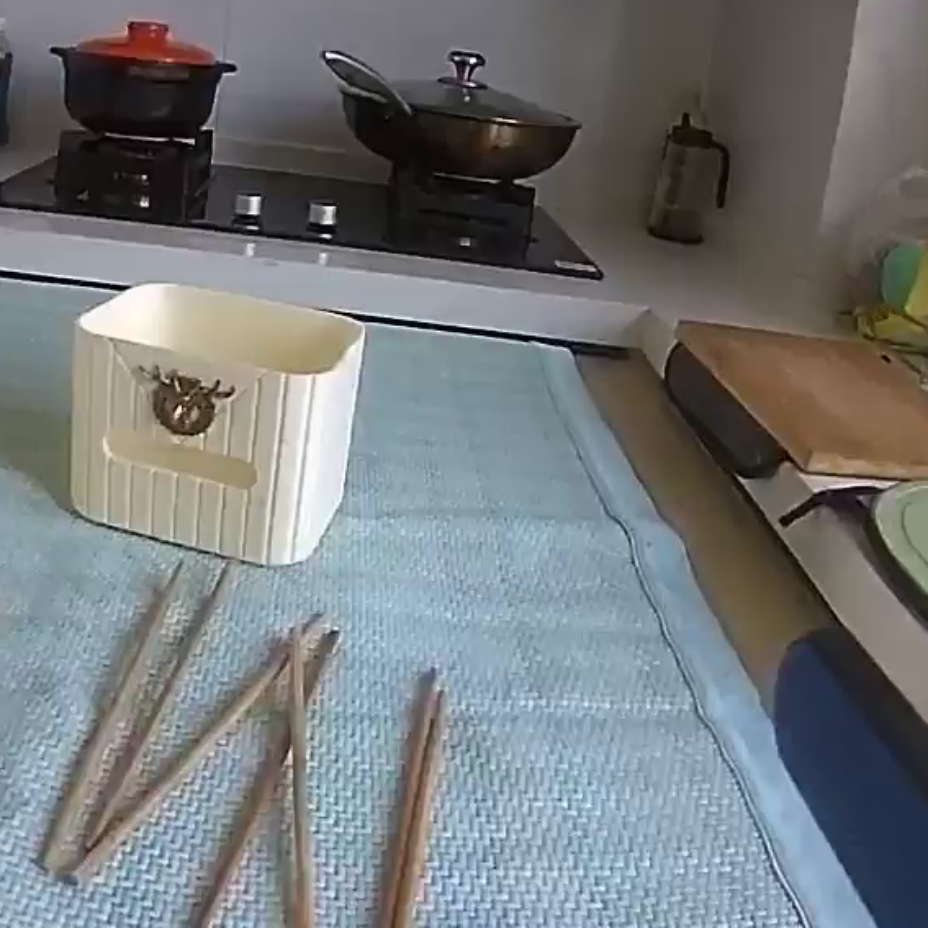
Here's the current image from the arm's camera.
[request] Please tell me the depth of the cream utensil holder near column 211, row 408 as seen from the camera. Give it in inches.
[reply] 22.7 in.
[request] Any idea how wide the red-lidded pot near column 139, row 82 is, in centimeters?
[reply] 20.9 cm.
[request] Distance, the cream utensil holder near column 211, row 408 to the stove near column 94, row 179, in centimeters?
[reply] 78.0 cm.
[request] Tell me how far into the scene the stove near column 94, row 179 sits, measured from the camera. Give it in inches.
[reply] 50.0 in.
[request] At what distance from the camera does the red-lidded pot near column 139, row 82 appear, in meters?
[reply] 1.244 m.
